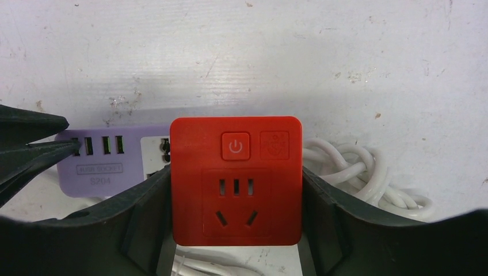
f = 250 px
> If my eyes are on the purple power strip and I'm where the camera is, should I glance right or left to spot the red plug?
right
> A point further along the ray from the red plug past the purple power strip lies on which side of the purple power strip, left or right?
left
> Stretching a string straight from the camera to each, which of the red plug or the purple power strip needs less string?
the red plug
